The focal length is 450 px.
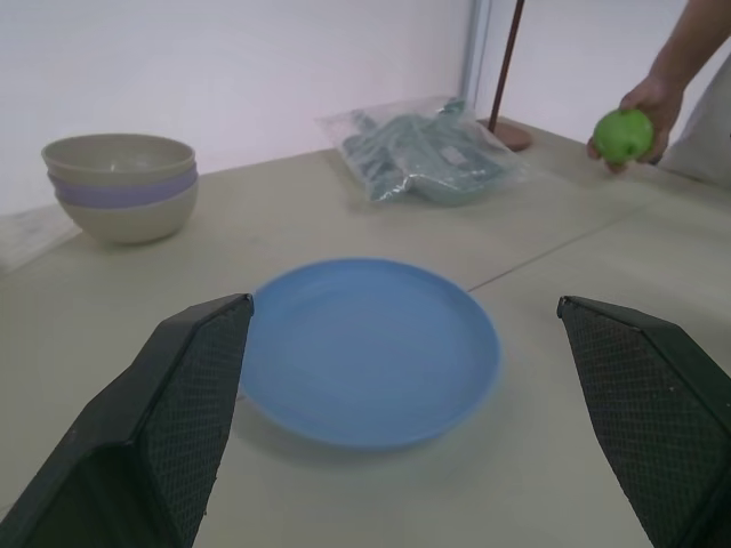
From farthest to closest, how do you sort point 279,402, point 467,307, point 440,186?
point 440,186, point 467,307, point 279,402

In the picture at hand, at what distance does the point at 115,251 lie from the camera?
430 millimetres

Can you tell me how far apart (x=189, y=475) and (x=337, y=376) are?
23.3 cm

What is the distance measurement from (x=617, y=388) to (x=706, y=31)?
27.33 inches

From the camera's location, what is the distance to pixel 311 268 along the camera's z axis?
384 mm

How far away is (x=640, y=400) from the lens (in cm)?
7.5

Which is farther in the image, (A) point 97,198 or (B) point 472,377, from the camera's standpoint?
(A) point 97,198

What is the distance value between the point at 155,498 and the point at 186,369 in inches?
0.71

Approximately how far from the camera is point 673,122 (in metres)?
0.610

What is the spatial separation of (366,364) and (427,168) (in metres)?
0.322

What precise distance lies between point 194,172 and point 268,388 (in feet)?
0.841

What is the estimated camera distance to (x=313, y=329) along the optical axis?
33.7 cm

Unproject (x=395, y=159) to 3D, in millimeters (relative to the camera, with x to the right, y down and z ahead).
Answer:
(38, -147, 569)

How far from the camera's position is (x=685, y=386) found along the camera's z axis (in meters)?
0.065

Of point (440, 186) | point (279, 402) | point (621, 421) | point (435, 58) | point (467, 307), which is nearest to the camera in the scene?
point (621, 421)

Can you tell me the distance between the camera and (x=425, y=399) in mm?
287

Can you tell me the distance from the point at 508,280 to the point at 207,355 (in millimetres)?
379

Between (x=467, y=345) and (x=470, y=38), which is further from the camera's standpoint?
(x=470, y=38)

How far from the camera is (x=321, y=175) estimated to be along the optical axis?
62.0 cm

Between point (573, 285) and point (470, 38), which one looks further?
point (470, 38)

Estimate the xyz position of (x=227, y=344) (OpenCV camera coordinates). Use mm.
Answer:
(-27, 13, 87)

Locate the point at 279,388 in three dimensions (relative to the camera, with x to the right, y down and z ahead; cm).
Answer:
(-5.4, 7.2, 28.4)

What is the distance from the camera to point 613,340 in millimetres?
83
